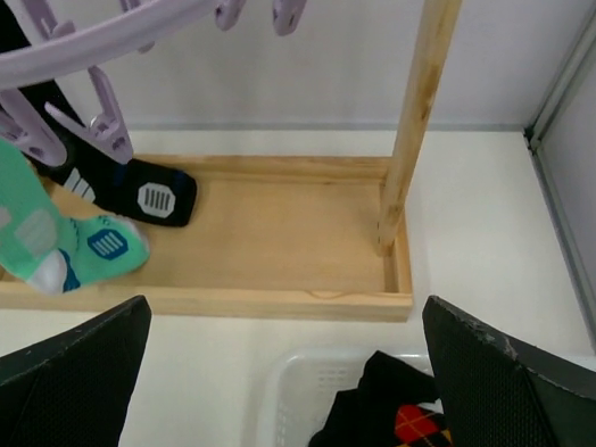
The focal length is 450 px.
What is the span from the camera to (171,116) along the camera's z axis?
31.12 inches

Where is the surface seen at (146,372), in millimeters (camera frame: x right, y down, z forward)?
(-184, 181, 530)

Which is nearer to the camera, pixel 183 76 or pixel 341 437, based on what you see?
pixel 341 437

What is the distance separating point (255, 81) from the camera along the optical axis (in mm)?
726

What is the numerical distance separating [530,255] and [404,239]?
19.0cm

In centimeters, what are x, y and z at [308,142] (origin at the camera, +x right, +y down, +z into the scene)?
(1.8, -13.4, 75.1)

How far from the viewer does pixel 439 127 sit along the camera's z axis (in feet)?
2.510

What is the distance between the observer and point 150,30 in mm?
210

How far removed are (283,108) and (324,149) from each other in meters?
0.105

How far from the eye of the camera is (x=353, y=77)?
2.344ft

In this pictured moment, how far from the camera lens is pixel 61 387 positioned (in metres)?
0.090

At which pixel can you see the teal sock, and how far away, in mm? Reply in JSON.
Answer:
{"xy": [10, 220], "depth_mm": 405}

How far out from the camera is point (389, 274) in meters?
0.584

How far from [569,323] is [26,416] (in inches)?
24.36

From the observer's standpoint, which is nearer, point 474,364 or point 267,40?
point 474,364

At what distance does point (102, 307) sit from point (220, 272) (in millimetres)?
155

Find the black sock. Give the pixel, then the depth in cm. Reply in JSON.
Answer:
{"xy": [149, 196], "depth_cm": 61.9}

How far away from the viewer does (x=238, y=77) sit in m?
0.721

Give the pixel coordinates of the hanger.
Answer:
(79, 48)
